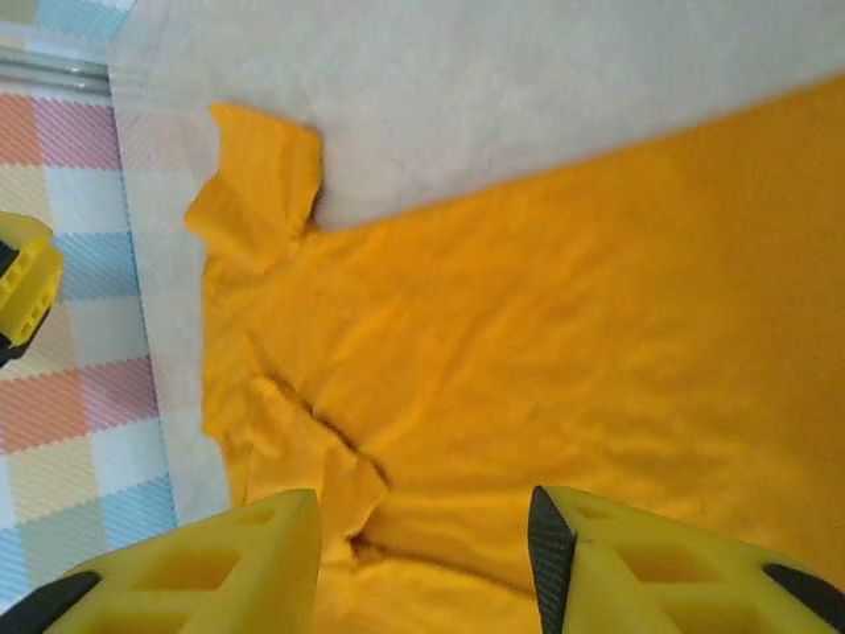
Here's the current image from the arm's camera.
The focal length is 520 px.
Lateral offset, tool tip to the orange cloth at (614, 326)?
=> 7.9 cm right
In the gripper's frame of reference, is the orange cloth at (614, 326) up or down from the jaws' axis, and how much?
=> 2.5 cm down
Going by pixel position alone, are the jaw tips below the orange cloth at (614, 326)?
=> yes
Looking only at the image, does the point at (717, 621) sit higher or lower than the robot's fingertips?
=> lower
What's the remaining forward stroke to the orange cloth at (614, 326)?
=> 12.2 cm
